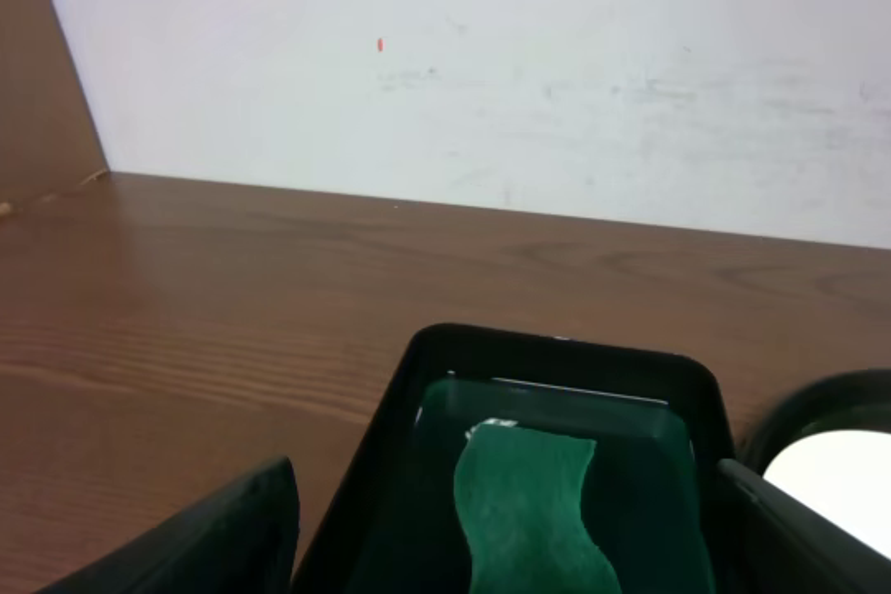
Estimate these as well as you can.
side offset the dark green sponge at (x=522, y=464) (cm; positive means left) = -1.0
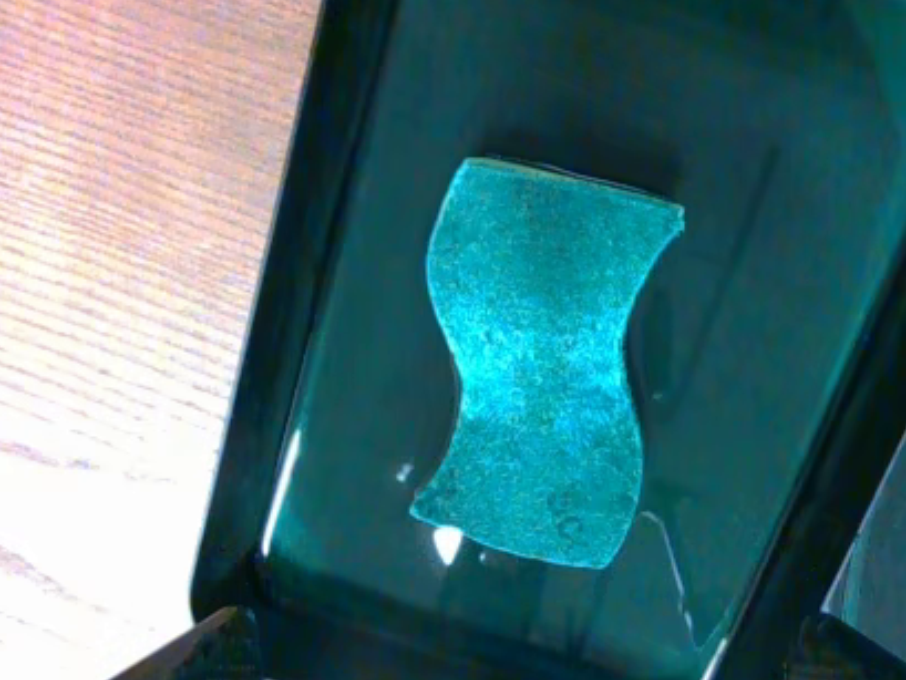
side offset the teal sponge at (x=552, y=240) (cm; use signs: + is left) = -0.8
